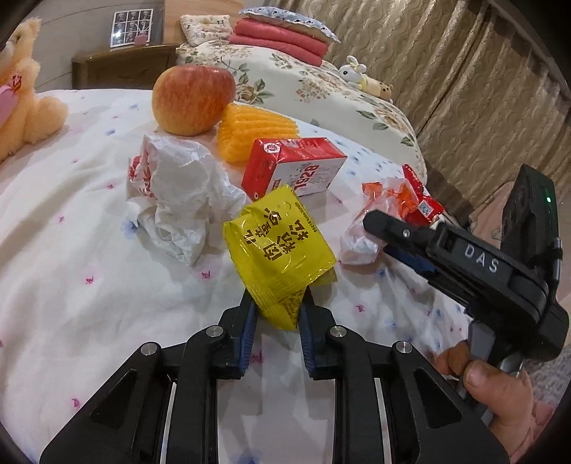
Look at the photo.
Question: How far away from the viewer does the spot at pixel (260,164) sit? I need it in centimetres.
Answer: Depth: 15.3cm.

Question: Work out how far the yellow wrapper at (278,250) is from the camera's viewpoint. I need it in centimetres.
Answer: The camera is 10.4cm from the yellow wrapper at (278,250).

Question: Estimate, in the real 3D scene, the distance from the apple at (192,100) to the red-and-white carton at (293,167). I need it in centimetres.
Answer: 11.5cm or so.

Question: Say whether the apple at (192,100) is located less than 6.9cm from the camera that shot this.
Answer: no

